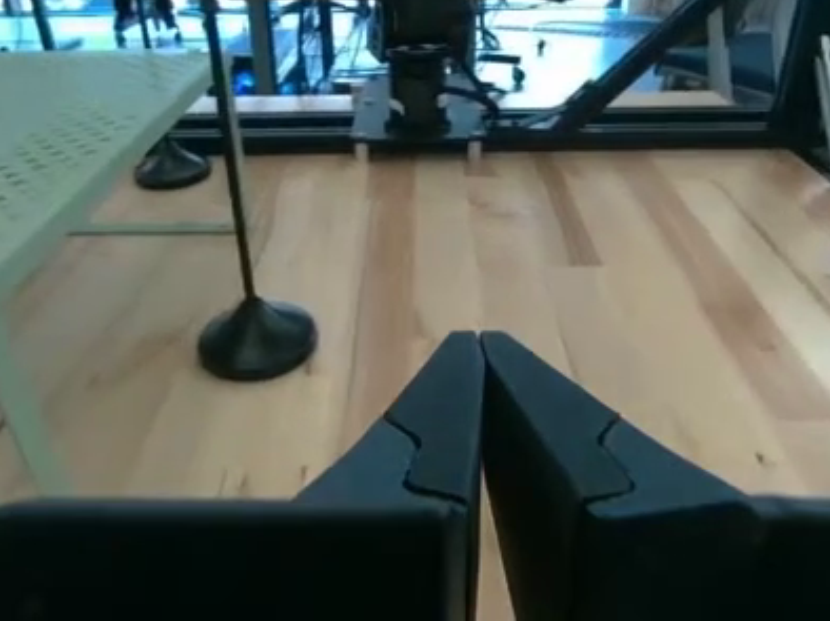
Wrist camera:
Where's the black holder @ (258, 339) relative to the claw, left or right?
I'd say left.
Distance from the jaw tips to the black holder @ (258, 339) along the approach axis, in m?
It's 0.259 metres.
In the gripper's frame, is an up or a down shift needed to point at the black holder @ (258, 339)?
Move the gripper down.
